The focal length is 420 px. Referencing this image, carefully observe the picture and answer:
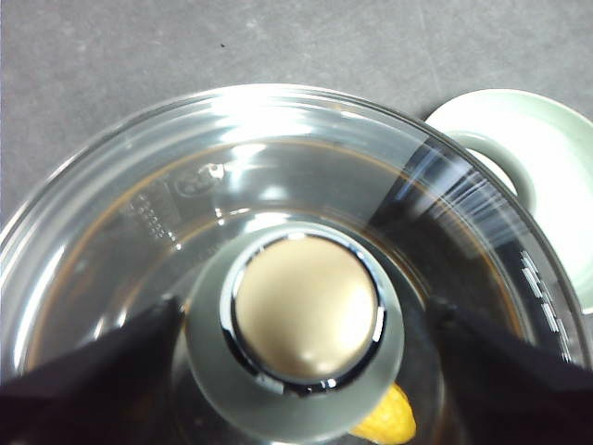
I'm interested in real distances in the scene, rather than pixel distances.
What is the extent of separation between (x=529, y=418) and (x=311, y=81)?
14.06 inches

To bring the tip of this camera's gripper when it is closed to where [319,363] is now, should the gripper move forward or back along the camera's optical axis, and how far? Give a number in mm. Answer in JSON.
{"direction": "back", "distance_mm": 22}

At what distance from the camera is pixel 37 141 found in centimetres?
34.1

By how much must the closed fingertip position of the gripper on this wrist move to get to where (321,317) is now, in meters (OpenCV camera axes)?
(0.005, -0.001, -0.019)

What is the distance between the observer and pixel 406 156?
0.213 metres

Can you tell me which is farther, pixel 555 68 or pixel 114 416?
pixel 555 68

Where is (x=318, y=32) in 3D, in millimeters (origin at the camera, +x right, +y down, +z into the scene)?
(15, -189, 420)

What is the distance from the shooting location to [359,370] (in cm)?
11.4

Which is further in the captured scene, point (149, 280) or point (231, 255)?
point (149, 280)

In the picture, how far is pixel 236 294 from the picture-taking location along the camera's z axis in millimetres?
117

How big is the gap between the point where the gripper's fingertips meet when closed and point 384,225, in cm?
10.9

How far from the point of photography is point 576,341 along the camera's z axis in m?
0.177

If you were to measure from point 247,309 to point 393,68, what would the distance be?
36.0 cm

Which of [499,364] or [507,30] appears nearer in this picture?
[499,364]

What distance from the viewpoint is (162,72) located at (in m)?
0.380

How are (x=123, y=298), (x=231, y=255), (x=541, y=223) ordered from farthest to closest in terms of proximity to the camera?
(x=541, y=223)
(x=123, y=298)
(x=231, y=255)

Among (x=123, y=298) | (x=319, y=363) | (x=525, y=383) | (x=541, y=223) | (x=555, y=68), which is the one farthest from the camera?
(x=555, y=68)

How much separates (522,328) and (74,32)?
42.8cm

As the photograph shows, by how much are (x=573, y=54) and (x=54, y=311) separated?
0.518 meters

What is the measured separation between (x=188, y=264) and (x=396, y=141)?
124 millimetres

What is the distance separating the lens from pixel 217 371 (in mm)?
123

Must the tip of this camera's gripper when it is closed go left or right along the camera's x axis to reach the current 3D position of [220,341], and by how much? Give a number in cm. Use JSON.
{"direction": "left", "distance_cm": 2.4}

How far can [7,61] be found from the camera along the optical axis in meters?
0.368

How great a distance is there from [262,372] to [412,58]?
38.7cm

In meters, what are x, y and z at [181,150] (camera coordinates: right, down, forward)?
(-0.060, -0.036, 0.207)

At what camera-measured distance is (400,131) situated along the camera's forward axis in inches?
8.31

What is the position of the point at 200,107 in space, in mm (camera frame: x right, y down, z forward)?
(-50, -57, 205)
